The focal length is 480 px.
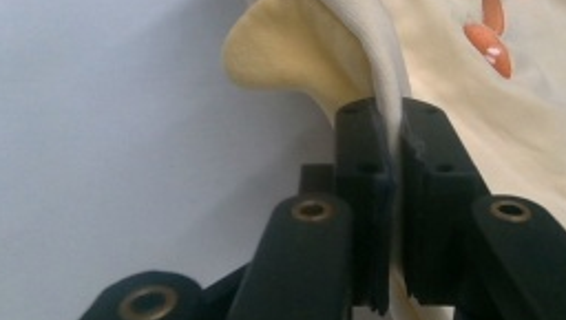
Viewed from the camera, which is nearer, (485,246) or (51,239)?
(485,246)

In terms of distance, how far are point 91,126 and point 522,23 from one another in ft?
0.677

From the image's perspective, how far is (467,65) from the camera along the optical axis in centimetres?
20.4

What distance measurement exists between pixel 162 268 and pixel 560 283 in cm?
12.3

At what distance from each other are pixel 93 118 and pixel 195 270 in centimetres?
6.5

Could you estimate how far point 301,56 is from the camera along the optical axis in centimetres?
12.9

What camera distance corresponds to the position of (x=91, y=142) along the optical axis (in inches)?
6.78

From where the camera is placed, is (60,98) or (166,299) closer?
(166,299)

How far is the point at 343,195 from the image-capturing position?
8.7 centimetres

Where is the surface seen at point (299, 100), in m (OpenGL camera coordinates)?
(0.007, 0.024, -0.200)

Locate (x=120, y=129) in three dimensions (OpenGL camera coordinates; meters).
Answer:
(-0.055, 0.010, -0.177)

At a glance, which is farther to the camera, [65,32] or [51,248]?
[65,32]

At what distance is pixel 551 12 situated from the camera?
24.9 centimetres

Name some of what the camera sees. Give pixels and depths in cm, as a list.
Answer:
- thin fabric [385,87]: 11.3 cm

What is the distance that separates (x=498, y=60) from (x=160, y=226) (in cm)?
16.2

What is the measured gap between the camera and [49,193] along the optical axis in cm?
16.0

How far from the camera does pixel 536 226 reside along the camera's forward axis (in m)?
0.070

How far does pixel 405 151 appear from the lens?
3.90 inches
